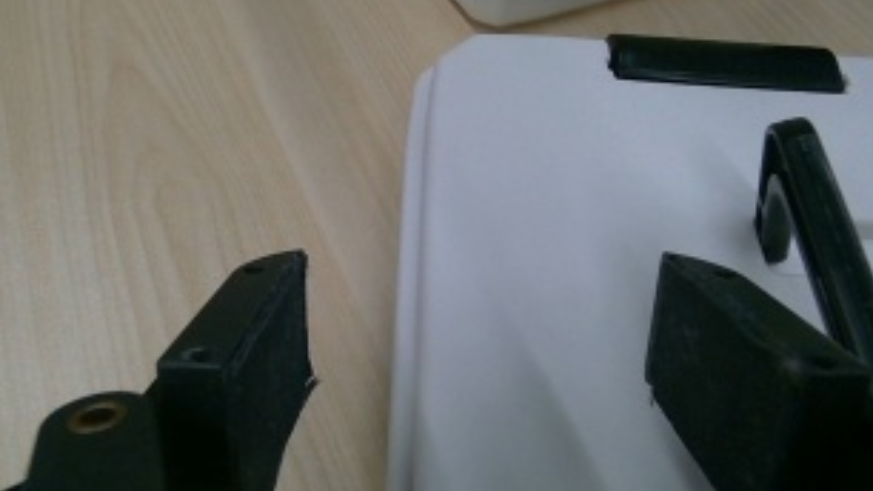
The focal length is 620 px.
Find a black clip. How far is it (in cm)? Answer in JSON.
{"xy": [723, 64], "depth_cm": 17.7}
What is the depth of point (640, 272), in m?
0.145
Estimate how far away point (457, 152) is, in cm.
15.8
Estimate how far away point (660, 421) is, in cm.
12.8
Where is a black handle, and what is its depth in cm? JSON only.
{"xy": [828, 249], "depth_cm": 10.3}
